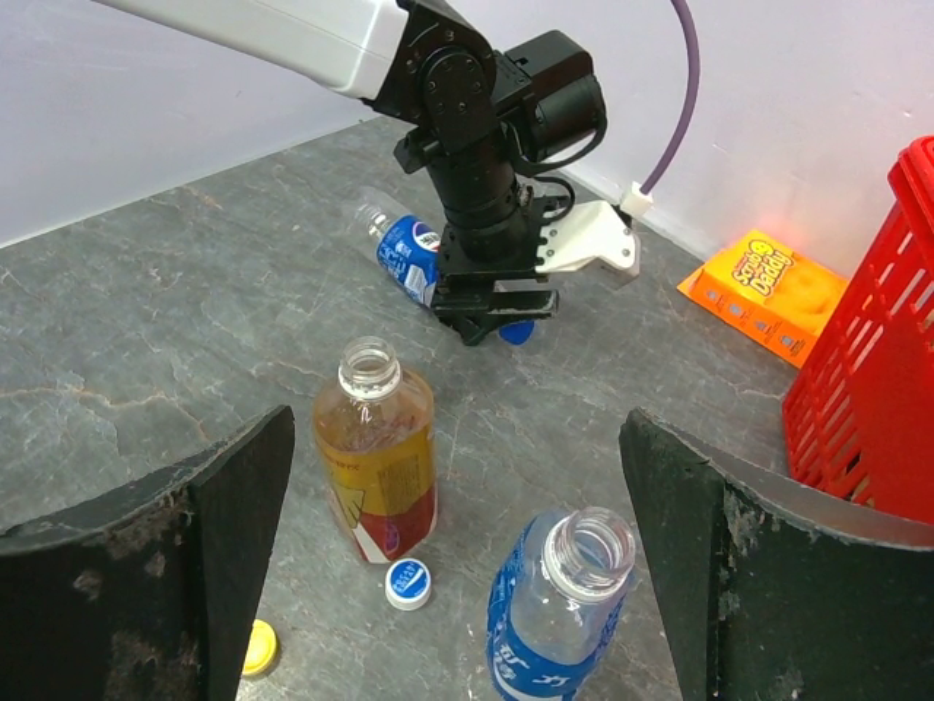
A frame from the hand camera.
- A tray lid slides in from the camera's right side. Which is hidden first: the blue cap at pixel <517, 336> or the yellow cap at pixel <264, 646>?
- the blue cap
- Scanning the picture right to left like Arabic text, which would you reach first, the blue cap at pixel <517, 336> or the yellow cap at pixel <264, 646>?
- the blue cap
